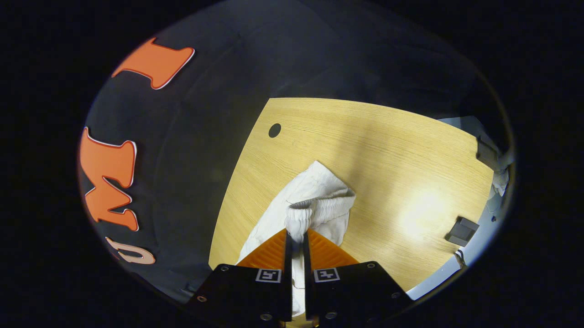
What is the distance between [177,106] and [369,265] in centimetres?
50.7

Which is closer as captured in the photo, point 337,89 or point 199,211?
point 199,211

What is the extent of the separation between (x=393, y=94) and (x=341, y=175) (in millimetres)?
618

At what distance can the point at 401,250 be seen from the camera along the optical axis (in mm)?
165

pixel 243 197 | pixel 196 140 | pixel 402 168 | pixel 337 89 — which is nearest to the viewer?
pixel 402 168

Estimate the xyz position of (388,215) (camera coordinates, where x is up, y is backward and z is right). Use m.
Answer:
(-0.098, -0.207, 0.172)

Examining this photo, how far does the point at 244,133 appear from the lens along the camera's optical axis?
1.742ft

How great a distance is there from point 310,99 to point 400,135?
0.296 m

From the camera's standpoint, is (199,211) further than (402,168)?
Yes

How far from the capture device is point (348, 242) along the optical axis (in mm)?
237

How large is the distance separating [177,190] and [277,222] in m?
0.369

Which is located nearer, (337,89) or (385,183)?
(385,183)

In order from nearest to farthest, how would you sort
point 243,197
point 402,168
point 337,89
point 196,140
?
point 402,168, point 196,140, point 243,197, point 337,89

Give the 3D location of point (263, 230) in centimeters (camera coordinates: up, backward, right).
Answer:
(-19.8, -36.6, -8.2)

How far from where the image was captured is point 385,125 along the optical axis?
0.253 meters

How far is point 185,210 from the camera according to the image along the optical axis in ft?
1.395

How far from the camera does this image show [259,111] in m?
0.542

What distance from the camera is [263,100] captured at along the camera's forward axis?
0.528 meters

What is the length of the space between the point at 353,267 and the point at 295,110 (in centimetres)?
46.1

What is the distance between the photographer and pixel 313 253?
9.5 centimetres

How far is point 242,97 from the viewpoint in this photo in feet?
1.451

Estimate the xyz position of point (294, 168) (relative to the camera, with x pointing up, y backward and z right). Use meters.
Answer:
(-0.002, -0.369, 0.005)

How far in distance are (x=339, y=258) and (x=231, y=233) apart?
1.707 ft
